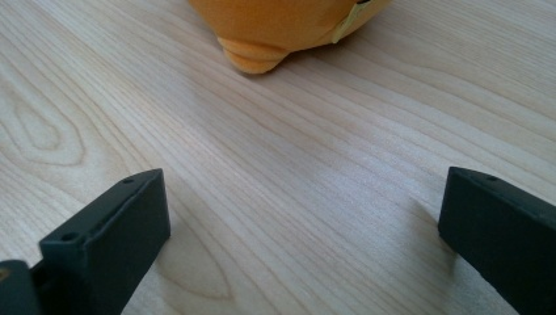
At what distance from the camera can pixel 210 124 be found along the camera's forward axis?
118 mm

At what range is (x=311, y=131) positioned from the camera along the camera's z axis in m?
0.115

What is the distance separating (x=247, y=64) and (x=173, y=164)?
5.1 cm

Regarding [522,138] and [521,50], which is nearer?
[522,138]

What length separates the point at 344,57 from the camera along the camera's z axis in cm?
13.4

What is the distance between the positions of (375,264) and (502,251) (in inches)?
1.45

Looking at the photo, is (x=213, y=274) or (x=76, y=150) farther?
(x=76, y=150)

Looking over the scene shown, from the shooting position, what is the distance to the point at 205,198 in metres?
0.103

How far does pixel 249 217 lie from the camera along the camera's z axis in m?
0.100

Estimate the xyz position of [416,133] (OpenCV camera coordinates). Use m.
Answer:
(0.056, -0.010, 0.115)

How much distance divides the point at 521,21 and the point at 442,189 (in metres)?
0.111

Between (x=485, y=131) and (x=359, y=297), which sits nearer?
(x=359, y=297)

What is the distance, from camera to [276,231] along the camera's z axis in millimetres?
97

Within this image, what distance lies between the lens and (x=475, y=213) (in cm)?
7.1

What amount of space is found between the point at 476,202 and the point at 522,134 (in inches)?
2.73

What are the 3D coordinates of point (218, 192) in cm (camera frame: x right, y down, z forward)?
(-2.1, 1.3, 10.4)

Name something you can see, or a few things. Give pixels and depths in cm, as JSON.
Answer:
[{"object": "toy", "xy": [282, 30], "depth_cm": 10.2}]

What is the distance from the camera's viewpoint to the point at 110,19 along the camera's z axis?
148 mm
